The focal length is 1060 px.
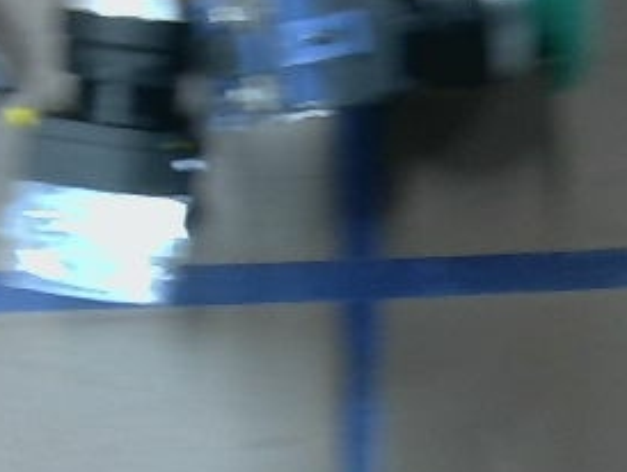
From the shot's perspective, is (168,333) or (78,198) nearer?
(78,198)

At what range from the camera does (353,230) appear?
25.8cm

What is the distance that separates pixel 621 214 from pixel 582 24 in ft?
0.20

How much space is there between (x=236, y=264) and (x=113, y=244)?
3.9 cm

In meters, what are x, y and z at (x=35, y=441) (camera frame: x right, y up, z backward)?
(-0.069, -0.051, -0.261)

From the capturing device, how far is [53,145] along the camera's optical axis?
22.4 cm

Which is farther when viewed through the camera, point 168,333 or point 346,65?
point 168,333

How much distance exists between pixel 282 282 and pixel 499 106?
67 mm

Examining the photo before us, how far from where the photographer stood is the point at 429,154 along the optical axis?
0.26 metres

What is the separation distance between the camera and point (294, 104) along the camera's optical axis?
22.0 cm

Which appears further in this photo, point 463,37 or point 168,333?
point 168,333

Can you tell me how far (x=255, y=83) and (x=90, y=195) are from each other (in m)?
0.04

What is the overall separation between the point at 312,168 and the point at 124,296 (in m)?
0.06

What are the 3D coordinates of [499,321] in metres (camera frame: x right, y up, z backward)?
(0.046, -0.021, -0.262)

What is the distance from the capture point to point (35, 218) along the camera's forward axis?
0.23 metres

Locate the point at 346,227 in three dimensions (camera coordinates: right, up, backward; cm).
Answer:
(0.8, 0.2, -25.8)

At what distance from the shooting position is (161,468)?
26.3 centimetres

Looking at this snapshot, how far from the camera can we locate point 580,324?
0.26 m

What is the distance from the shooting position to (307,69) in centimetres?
21.8

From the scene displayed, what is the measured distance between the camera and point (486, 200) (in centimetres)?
25.9

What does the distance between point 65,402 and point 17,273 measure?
0.03 m
